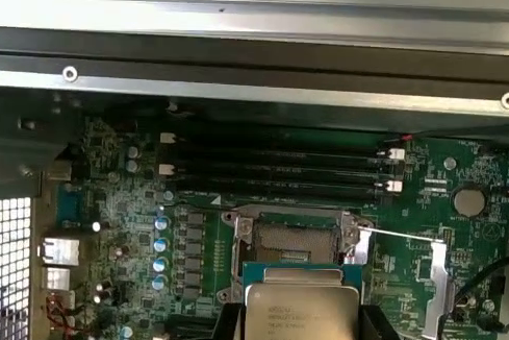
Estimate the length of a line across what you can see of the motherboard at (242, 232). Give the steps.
Actual size ≈ 29.0 cm
Endpoints: (81, 235), (507, 229)
Apparent size = sqrt((507 - 81)^2 + (235 - 229)^2) = 426 px
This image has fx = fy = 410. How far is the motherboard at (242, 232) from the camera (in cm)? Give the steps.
Depth = focal length * actual size / apparent size = 410 * 29.0 / 426 = 27.9 cm
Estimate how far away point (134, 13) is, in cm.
13.1
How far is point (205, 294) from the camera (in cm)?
29.0
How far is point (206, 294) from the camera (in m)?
0.29
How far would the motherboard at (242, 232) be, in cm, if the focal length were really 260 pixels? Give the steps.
Depth = focal length * actual size / apparent size = 260 * 29.0 / 426 = 17.7 cm
